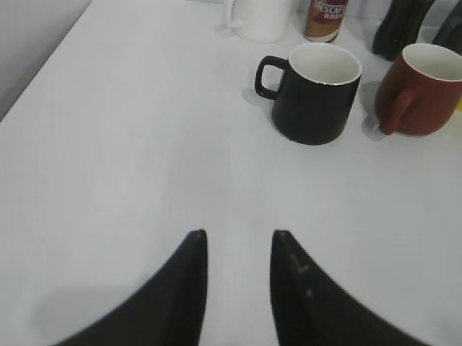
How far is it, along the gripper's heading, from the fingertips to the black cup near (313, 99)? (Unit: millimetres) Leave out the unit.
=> 270
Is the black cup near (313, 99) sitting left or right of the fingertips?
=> right
